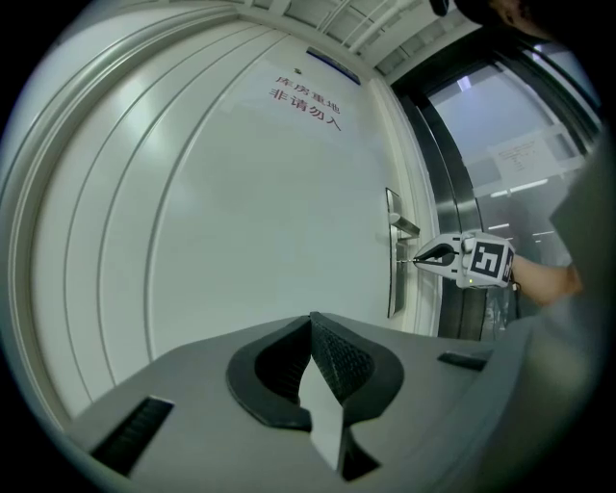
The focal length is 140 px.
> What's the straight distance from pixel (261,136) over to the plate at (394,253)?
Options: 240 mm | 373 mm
373 mm
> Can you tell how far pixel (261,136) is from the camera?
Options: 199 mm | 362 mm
199 mm
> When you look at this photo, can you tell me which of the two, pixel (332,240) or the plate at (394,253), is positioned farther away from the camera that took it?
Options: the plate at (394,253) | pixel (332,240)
the plate at (394,253)
